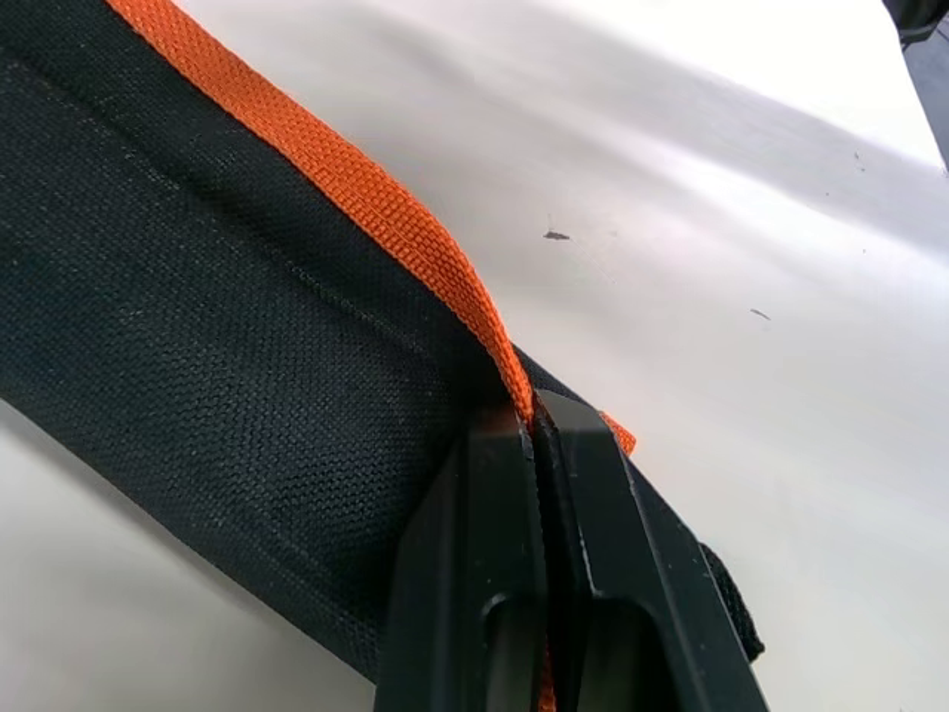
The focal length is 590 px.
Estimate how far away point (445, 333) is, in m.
0.096
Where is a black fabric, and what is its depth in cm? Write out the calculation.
Position in the image: (212, 337)
Opposite edges: (84, 459), (317, 190)
Size in pixels = sqrt((317 - 84)^2 + (459 - 190)^2) = 356 px
Real size ≈ 5.3 cm
Distance from the camera = focal length * real size / size in pixels = 590 * 5.3 / 356 = 8.8 cm
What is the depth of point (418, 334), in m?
0.096
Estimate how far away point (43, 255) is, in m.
0.085
